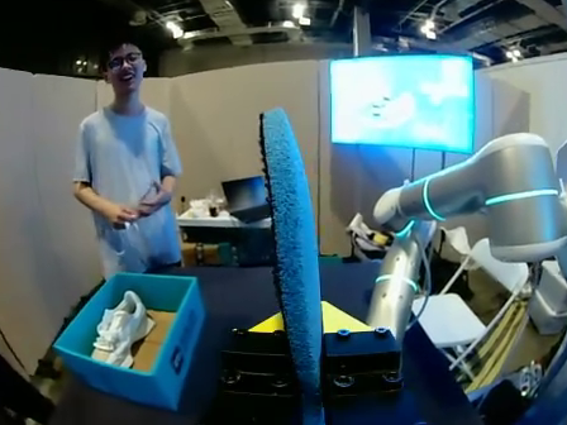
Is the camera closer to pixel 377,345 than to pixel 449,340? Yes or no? Yes
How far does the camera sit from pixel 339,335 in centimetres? 8.2 centimetres
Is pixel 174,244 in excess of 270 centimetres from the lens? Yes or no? No
